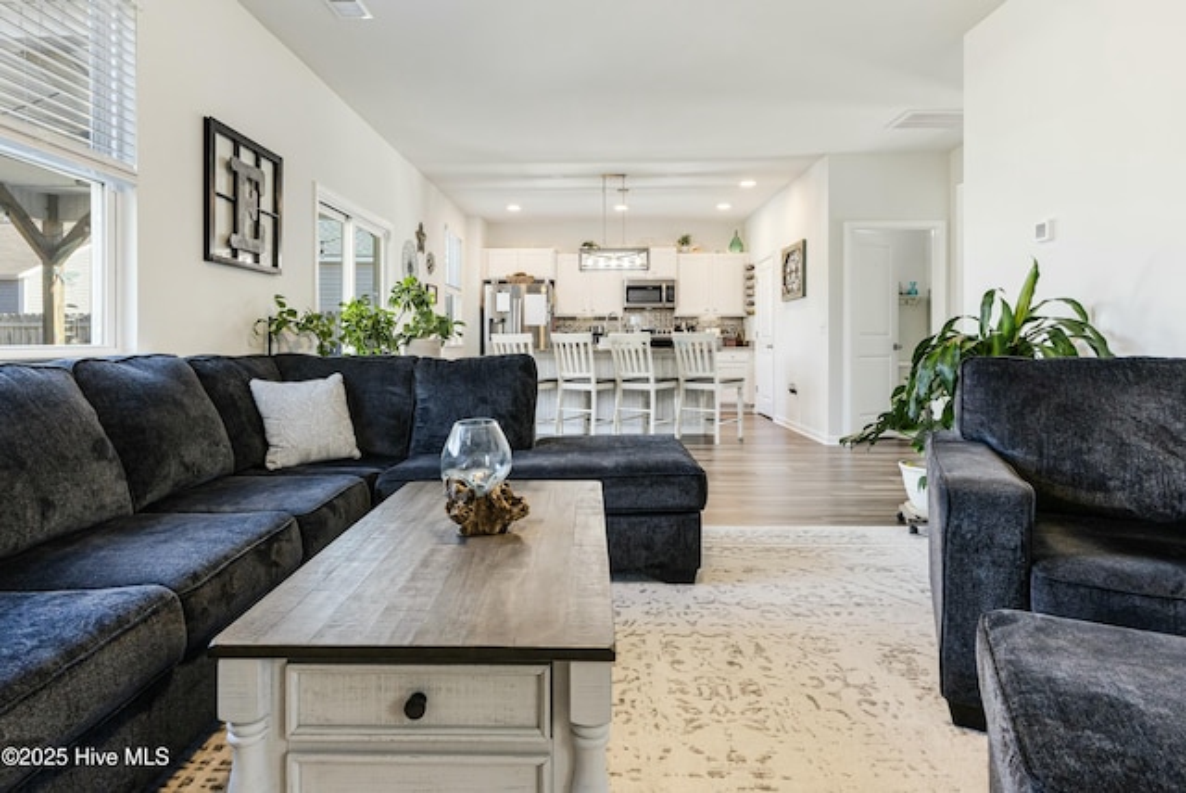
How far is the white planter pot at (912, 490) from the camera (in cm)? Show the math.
Edge pixels: (911, 461), (921, 518)
Actual span: about 29.0 cm
Span in pixels = sqrt((921 - 911)^2 + (518 - 461)^2) = 58 px
Focal length: about 700 px
Distance from the camera = focal length * actual span / span in pixels = 700 * 29.0 / 58 = 350.0 cm
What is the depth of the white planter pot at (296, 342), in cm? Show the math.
Edge pixels: (274, 341), (318, 344)
Actual span: about 26.5 cm
Span in pixels = sqrt((318 - 274)^2 + (344 - 341)^2) = 44 px
Distance from the camera = focal length * actual span / span in pixels = 700 * 26.5 / 44 = 421.6 cm
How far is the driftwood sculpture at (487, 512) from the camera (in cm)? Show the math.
Edge pixels: (445, 509), (529, 509)
Actual span: about 20.0 cm
Span in pixels = 529 - 445 = 84 px
Distance from the camera = focal length * actual span / span in pixels = 700 * 20.0 / 84 = 166.7 cm
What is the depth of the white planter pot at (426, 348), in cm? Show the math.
Edge pixels: (403, 346), (442, 347)
Actual span: about 35.1 cm
Span in pixels = sqrt((442 - 403)^2 + (347 - 346)^2) = 39 px
Distance from the camera = focal length * actual span / span in pixels = 700 * 35.1 / 39 = 630.0 cm
